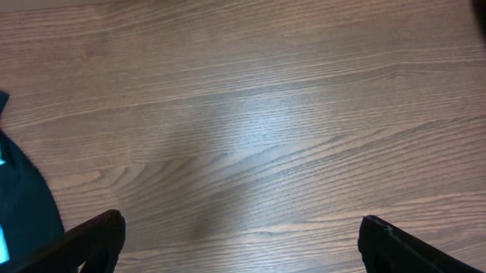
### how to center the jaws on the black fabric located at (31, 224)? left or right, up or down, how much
29.9 cm to the left; 18.8 cm down

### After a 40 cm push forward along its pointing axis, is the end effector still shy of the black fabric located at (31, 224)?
No

